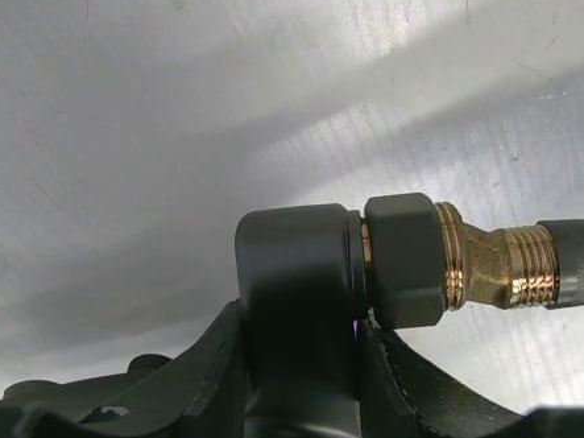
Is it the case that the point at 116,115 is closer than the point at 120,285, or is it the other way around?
the point at 116,115

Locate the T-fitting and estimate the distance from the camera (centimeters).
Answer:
[295, 260], 11.7 centimeters

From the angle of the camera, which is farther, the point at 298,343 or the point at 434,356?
the point at 434,356

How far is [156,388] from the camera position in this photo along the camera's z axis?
85 millimetres

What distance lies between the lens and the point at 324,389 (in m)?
0.12

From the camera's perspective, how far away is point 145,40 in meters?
0.14

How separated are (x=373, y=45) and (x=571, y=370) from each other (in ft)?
0.70

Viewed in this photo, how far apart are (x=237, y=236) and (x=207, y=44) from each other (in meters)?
0.06

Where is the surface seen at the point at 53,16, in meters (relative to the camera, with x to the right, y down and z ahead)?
(-0.060, -0.051, 0.136)

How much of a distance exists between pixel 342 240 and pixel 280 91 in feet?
0.19

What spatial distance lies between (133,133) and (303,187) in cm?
5.6

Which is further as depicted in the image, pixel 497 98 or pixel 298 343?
pixel 497 98

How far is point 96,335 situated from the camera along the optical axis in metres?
0.20

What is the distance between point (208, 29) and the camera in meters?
0.14

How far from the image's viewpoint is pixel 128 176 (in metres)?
0.17

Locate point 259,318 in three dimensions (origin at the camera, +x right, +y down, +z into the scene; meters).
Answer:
(-0.008, 0.023, 0.121)

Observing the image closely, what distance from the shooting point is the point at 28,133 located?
153 millimetres

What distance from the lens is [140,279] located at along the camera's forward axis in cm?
19.0
